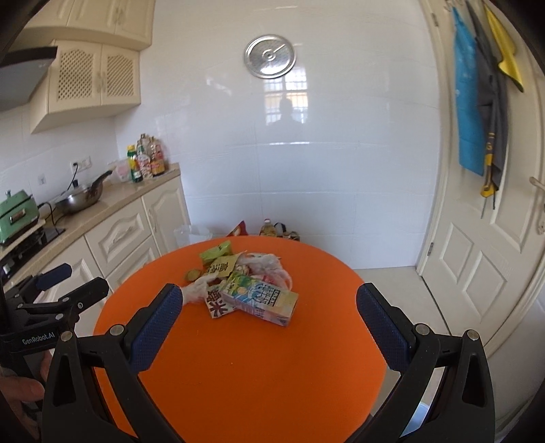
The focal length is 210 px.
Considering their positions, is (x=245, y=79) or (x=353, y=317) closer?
(x=353, y=317)

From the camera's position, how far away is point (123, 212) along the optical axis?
833 millimetres

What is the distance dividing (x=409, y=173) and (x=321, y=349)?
1.28 m

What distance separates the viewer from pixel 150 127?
46.72 inches

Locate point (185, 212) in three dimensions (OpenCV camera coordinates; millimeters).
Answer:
(-579, -87, 1402)

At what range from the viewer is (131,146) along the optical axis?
1084mm

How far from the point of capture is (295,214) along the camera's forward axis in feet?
4.41

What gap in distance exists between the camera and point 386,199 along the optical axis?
1201 mm

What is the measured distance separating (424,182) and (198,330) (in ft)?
4.85

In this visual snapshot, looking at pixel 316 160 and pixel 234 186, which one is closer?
pixel 316 160

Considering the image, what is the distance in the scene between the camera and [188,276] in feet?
1.50

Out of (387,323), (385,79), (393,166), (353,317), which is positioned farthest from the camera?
(393,166)

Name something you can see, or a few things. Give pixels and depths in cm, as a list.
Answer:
- orange table (259,375): 24.3 cm
- drink carton (262,300): 32.0 cm

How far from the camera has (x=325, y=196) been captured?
1.26 m

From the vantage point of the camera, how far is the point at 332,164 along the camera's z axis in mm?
1167

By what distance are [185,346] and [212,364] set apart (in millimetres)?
60

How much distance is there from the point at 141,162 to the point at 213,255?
1035 millimetres

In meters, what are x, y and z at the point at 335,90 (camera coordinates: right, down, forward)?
(0.382, -0.756, 0.965)
